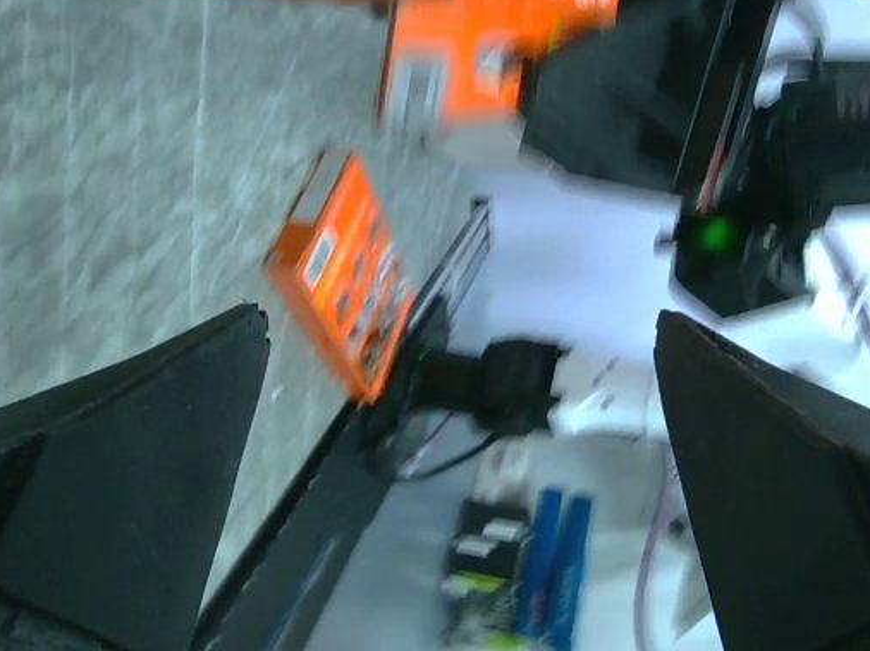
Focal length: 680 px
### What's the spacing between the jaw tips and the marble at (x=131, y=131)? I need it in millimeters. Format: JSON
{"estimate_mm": 211}

